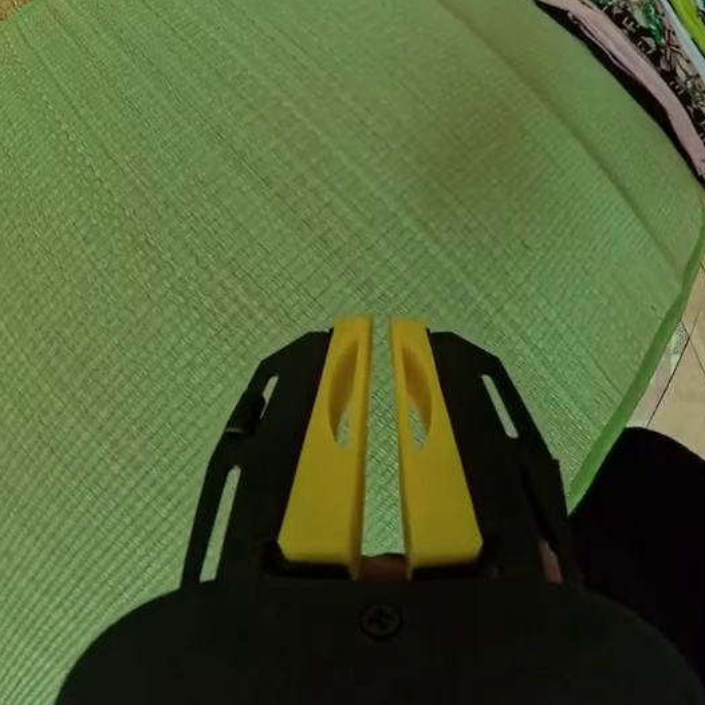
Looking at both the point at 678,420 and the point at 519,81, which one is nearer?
the point at 519,81

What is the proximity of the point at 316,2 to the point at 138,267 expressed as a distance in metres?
0.312

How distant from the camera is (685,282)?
1.188 feet

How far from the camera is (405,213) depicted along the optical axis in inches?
11.38

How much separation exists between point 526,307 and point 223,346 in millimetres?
252

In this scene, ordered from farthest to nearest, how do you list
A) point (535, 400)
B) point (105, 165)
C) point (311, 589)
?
point (535, 400) > point (105, 165) > point (311, 589)

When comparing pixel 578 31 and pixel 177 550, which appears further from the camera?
pixel 578 31

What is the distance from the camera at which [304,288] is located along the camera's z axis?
27.4cm

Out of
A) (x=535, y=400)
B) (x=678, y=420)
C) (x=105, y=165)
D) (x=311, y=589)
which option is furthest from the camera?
(x=678, y=420)

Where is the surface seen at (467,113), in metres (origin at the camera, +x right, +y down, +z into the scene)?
(0.106, -0.228, 0.304)

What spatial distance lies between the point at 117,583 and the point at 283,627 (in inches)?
11.94

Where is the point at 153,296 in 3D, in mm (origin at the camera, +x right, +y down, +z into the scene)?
(-146, -39, 254)

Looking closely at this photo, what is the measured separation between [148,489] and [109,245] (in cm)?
18.3

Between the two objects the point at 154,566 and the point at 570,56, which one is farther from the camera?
the point at 570,56

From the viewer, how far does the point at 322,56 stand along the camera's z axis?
0.916 feet

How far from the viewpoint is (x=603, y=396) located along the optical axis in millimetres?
323

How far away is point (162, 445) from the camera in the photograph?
0.254 meters

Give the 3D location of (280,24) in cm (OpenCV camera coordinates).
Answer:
(-7.5, -30.7, 27.2)

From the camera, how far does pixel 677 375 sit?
120.4cm

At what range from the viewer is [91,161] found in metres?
0.240

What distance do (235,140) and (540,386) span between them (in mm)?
333

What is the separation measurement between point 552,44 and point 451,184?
29.9 cm

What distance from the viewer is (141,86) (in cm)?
24.7
